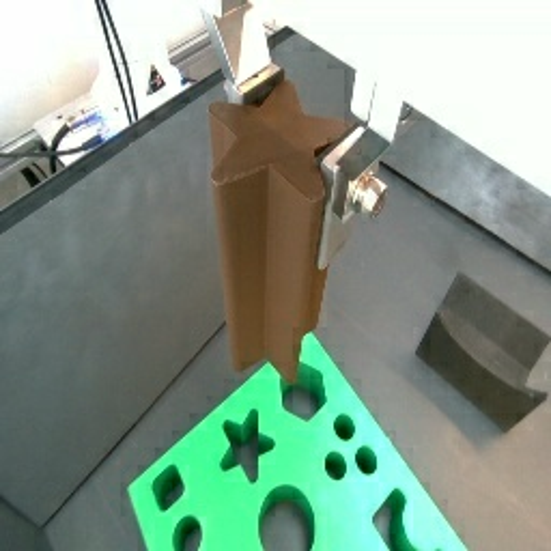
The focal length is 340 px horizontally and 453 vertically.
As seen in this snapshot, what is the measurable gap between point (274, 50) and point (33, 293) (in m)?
0.40

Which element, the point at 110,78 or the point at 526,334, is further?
the point at 110,78

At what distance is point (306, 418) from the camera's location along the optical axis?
1.329 feet

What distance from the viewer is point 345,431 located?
1.240 feet

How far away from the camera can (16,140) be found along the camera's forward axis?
693 millimetres

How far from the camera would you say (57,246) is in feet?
1.17

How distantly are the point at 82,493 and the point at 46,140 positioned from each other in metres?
0.53

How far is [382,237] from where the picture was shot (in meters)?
0.54

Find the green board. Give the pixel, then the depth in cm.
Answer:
[199,461], 33.7 cm

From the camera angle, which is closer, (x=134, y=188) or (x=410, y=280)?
(x=134, y=188)

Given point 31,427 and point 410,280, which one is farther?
point 410,280

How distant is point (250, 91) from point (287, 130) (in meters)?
0.02

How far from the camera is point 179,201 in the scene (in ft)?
1.40

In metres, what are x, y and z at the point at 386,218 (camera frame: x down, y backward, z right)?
(-0.075, -0.565, 0.197)

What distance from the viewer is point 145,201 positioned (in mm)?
406

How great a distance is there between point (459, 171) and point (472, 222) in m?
0.07

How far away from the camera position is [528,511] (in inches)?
14.09

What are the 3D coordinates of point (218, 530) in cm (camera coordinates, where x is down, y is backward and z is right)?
(17.4, -30.8, -4.6)
